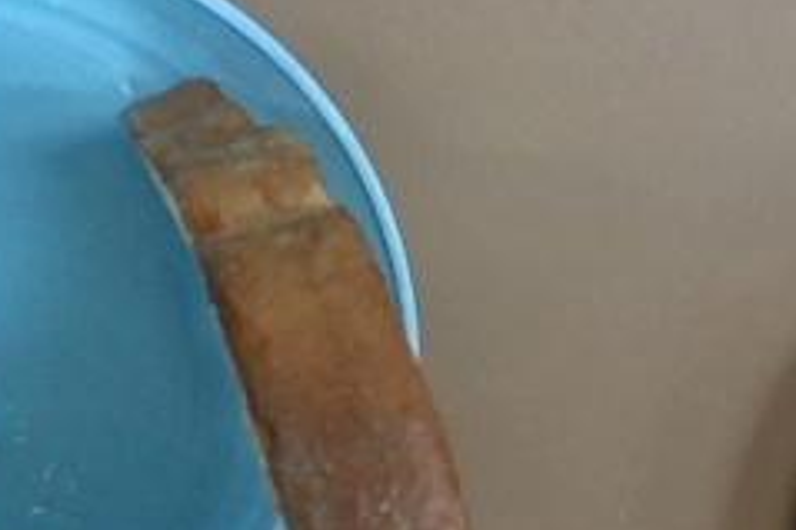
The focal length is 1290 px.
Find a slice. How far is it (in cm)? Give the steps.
Position in the image: (341, 411)
Edge pixels: (252, 418), (415, 359)
Apparent size = √((415 - 252)² + (418 - 359)²) = 173 px
Actual size ≈ 1.9 cm
Depth = focal length × actual size / apparent size = 1290 × 1.9 / 173 = 14.2 cm
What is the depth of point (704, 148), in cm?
34.6
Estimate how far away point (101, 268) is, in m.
0.246
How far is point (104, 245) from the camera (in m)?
0.245
